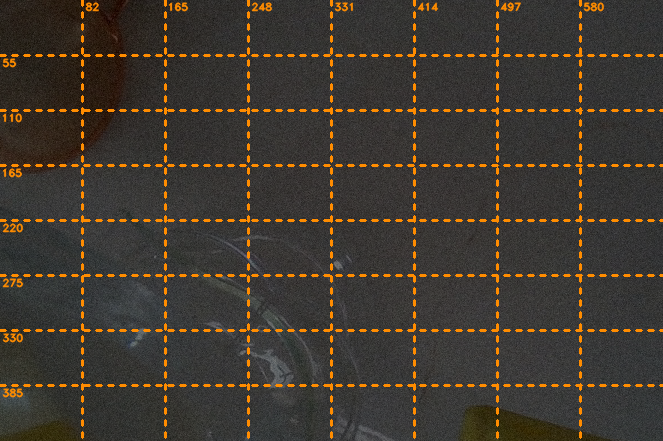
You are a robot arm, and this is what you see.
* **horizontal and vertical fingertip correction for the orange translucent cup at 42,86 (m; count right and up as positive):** (-0.131, 0.054)
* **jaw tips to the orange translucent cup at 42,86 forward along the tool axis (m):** 0.165
